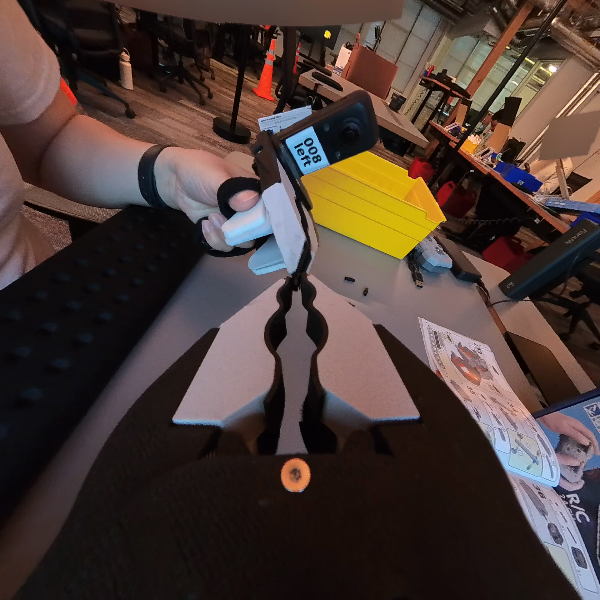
(1) Give me the range from the camera to pixel (201, 118).
Solution: ~2560 mm
(2) Say which is more distant from the camera: pixel (355, 242) or pixel (33, 38).
Solution: pixel (355, 242)
(3) What's the distance from my viewpoint to pixel (581, 185)?
Solution: ~2754 mm
(4) Pixel (237, 428) is how far from the camera?
Solution: ~65 mm
